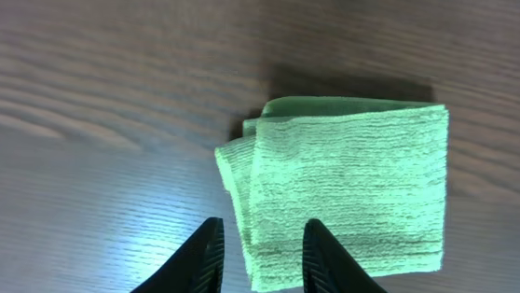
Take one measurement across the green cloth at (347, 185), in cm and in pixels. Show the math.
Actual span ≈ 15.6 cm
Edges: (232, 199), (446, 173)
Span in the image = √((446 - 232)² + (199 - 173)²) = 216 px
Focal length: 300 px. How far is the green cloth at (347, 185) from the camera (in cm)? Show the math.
Distance from the camera = focal length × actual span / span in the image = 300 × 15.6 / 216 = 21.7 cm
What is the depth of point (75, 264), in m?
0.23
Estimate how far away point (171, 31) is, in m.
0.24
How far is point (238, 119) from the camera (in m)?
0.24
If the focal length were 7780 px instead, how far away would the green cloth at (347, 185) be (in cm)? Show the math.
Distance from the camera = focal length × actual span / span in the image = 7780 × 15.6 / 216 = 561.9 cm
